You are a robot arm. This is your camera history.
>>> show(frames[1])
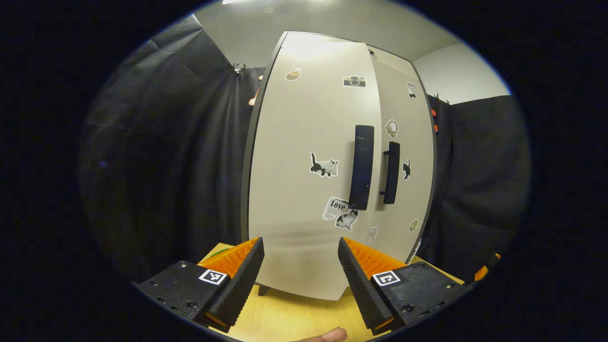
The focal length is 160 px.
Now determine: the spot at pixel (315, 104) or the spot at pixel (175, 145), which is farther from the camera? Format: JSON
{"result": "spot at pixel (175, 145)"}
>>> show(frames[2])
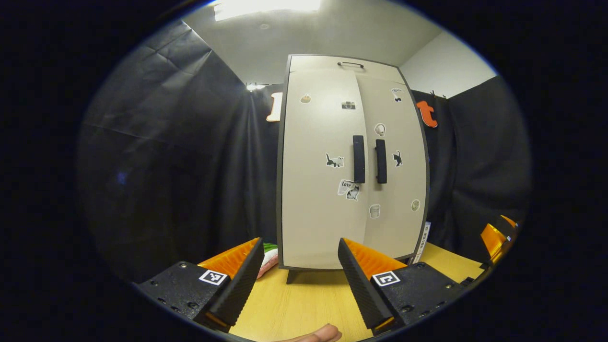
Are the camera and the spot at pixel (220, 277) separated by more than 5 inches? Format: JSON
{"result": false}
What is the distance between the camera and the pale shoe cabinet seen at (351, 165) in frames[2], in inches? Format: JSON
{"result_in": 14.8}
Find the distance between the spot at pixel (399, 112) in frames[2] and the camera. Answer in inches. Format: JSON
{"result_in": 16.8}
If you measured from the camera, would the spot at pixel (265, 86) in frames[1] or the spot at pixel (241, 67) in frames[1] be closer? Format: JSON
{"result": "spot at pixel (265, 86) in frames[1]"}
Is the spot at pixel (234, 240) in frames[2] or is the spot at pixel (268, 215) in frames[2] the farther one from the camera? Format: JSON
{"result": "spot at pixel (268, 215) in frames[2]"}
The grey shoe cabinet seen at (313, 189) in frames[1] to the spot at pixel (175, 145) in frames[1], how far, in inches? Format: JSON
{"result_in": 23.9}
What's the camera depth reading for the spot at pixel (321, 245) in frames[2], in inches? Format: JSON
{"result_in": 14.2}
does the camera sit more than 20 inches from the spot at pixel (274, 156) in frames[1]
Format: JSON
{"result": false}
